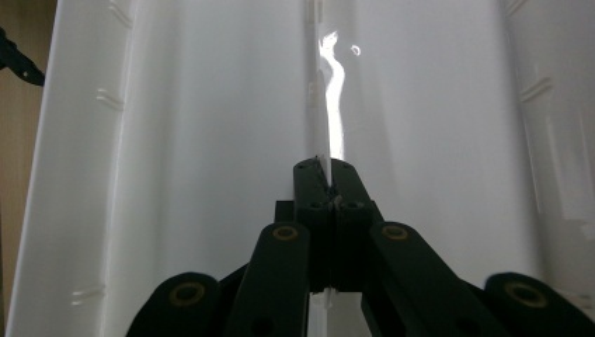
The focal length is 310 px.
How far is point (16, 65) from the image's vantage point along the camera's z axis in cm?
16.4

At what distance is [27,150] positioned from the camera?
10.66 inches

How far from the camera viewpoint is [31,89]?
0.28 metres

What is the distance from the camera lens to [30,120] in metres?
0.27

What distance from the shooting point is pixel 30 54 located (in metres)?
0.28

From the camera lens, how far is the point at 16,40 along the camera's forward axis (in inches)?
11.29

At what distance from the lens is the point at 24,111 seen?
276mm

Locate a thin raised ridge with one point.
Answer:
(326, 106)
